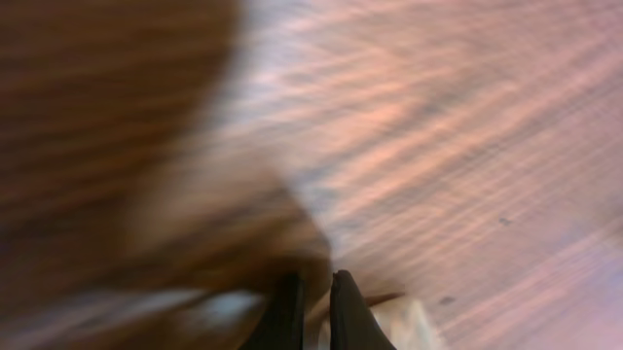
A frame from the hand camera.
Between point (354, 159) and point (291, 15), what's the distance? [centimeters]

about 4 centimeters

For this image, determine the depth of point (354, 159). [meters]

about 0.09 meters

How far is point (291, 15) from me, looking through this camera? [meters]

about 0.06 meters

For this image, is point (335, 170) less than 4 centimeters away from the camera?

no

